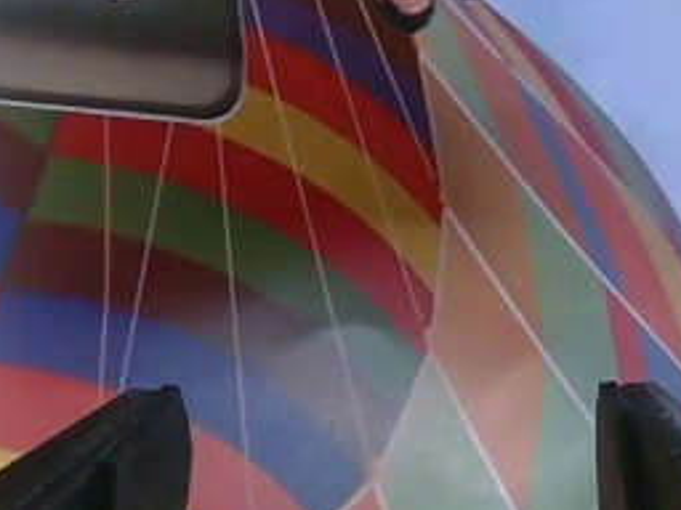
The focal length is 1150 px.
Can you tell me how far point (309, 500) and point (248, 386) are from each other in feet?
0.076

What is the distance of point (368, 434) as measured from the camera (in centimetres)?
18.8

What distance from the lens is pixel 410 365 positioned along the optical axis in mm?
186

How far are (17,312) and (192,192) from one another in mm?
31

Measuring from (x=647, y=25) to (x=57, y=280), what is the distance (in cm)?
9.7

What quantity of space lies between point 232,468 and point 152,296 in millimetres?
32

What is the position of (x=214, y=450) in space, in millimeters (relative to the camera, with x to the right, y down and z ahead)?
(-19, 31, 185)

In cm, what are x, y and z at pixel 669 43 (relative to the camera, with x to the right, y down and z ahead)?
(5.2, -3.3, 17.5)

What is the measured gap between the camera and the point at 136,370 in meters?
0.179

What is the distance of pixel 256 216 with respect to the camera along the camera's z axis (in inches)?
6.84

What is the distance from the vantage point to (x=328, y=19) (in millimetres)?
166

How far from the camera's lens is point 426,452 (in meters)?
0.191

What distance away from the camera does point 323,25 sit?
6.55 inches

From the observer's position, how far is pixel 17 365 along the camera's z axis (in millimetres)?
175

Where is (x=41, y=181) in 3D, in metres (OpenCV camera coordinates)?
(-0.042, -0.011, 0.167)

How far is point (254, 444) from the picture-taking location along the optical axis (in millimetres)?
186

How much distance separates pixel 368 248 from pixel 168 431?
0.051 metres
